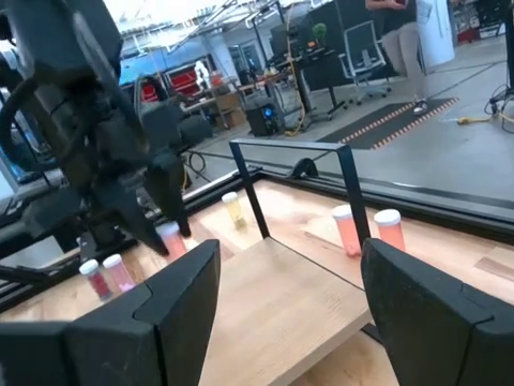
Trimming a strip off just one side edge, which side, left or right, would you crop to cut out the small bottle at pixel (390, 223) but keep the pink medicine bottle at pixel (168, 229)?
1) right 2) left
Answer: 1)
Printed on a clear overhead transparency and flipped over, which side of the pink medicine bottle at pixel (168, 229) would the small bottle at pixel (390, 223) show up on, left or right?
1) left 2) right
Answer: 1)
